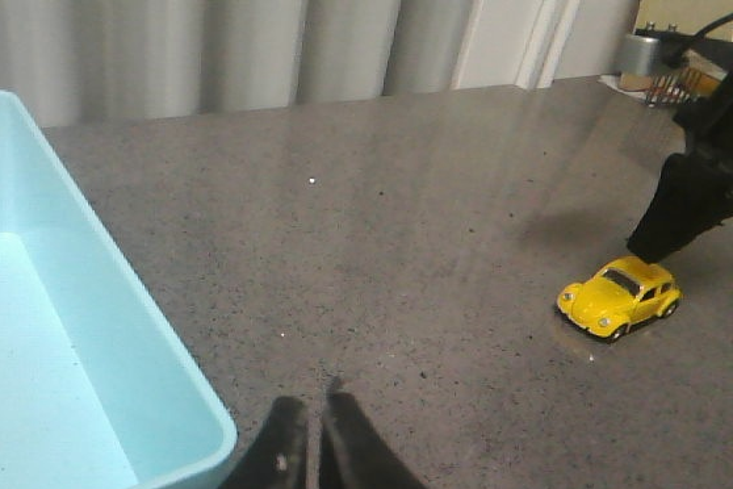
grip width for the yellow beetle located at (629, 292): 4.6 centimeters
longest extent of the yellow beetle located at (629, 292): 7.9 centimeters
